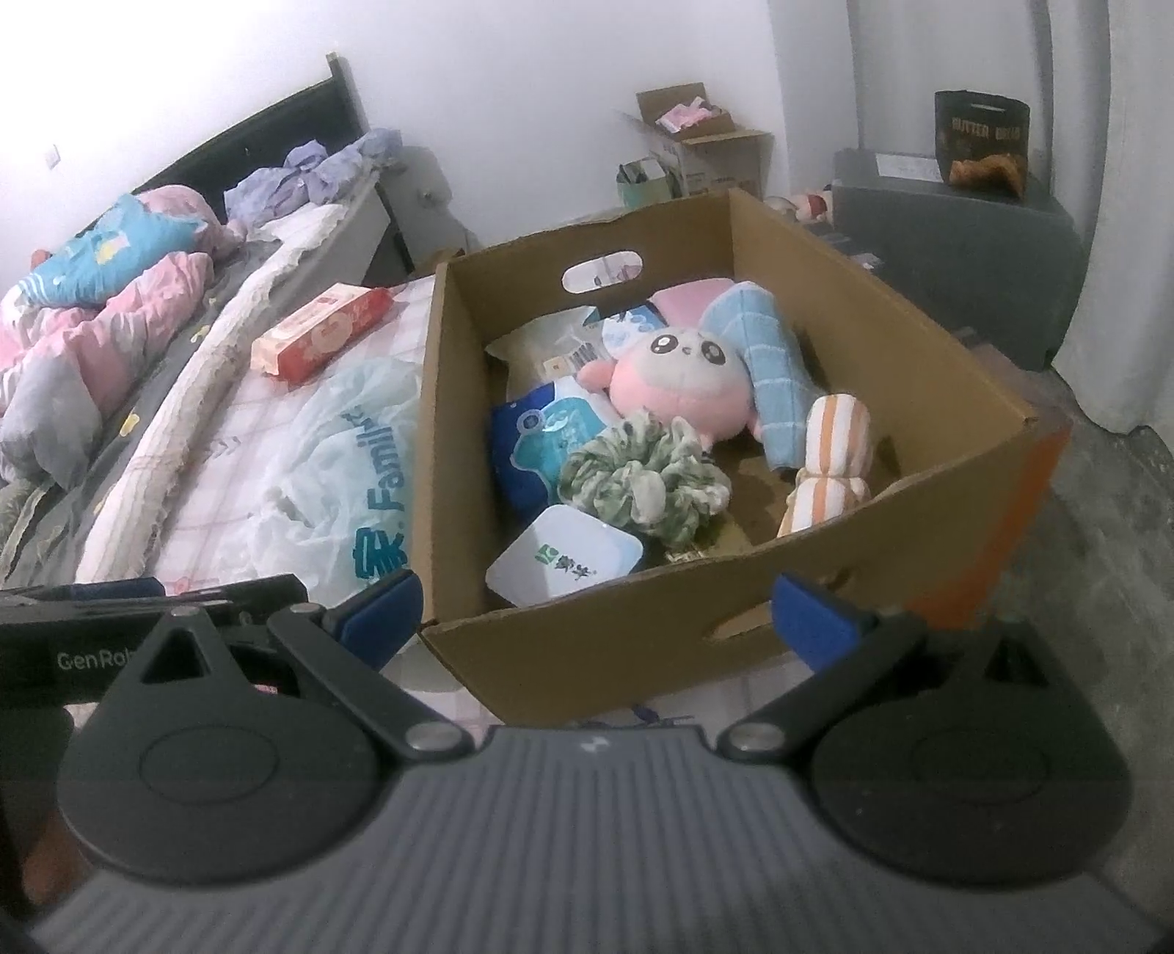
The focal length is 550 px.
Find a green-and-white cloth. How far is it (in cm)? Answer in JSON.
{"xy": [646, 478], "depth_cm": 31.1}
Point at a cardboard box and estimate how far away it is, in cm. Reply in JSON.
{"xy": [955, 435], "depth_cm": 25.4}
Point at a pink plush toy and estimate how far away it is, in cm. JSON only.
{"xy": [679, 372], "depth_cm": 35.4}
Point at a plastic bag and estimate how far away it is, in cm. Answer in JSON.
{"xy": [332, 521], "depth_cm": 28.3}
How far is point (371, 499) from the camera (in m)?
0.30
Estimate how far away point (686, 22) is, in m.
1.55
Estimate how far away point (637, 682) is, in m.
0.27
